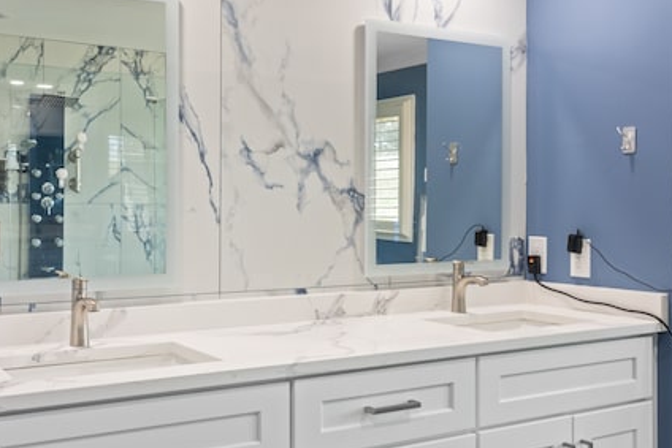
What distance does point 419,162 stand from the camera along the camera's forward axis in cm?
281

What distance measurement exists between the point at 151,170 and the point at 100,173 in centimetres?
15

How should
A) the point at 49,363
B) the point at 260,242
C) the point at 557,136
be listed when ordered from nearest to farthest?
1. the point at 49,363
2. the point at 260,242
3. the point at 557,136

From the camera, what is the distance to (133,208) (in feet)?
7.45

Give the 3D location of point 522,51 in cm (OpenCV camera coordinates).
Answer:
(68, -63, 309)

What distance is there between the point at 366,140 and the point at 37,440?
1.50 m

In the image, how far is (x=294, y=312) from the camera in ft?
8.31

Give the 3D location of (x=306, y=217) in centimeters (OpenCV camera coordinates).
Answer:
(-9, -2, 260)

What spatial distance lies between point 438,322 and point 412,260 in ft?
0.86

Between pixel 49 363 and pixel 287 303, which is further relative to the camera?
pixel 287 303

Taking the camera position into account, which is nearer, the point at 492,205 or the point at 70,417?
the point at 70,417

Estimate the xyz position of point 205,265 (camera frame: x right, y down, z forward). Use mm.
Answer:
(-381, 120, 2400)

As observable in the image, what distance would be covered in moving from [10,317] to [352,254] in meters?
1.09

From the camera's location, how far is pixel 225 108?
2.44 m

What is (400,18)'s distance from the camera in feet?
9.24

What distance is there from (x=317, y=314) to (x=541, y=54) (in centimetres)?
127

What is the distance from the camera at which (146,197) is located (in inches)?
90.2

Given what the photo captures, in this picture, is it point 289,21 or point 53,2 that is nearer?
point 53,2

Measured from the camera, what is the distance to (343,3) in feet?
8.81

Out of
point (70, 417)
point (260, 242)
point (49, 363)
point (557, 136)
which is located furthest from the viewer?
point (557, 136)

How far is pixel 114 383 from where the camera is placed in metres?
1.62

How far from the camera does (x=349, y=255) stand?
2686 millimetres

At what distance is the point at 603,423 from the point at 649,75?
1.08 meters
